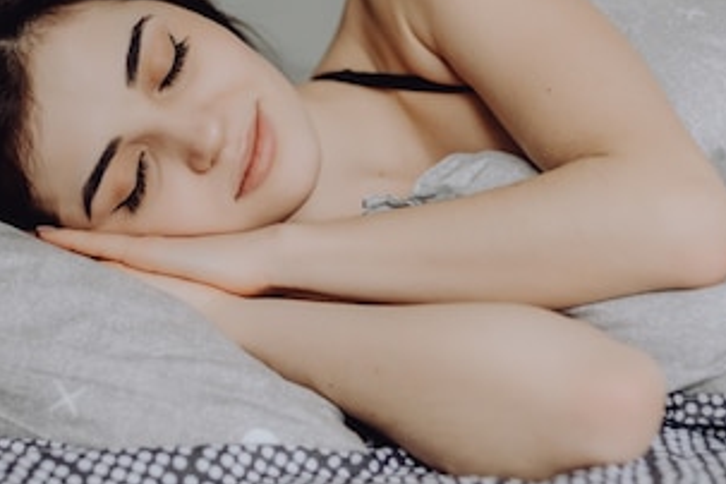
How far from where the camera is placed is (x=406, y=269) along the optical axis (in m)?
1.03

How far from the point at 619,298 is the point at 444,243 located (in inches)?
5.2

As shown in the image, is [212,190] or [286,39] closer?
[212,190]

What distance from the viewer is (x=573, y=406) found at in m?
0.90

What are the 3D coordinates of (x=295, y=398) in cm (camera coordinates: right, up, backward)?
(-5, -11, -96)

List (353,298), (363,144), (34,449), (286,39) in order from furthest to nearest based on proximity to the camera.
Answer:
(286,39)
(363,144)
(353,298)
(34,449)

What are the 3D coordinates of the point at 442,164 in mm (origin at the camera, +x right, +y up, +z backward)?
(64, 64, -1144)

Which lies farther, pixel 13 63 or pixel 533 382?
pixel 13 63

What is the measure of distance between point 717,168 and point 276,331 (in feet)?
1.24

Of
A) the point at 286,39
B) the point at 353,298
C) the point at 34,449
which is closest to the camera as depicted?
the point at 34,449

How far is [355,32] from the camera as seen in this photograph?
136 centimetres

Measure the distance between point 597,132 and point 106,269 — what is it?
1.25ft

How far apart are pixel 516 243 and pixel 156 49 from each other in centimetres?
33

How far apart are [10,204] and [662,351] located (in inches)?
21.2

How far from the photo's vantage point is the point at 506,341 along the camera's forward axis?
94 cm

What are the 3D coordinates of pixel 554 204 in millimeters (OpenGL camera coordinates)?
(137, 27, -1009)

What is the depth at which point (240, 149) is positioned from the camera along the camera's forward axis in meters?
1.10

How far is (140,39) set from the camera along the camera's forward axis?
43.1 inches

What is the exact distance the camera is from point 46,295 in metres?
0.95

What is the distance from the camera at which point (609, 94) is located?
3.49ft

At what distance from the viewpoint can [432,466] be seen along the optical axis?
0.96 metres

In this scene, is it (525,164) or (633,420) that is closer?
(633,420)

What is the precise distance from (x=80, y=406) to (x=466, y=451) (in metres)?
0.26
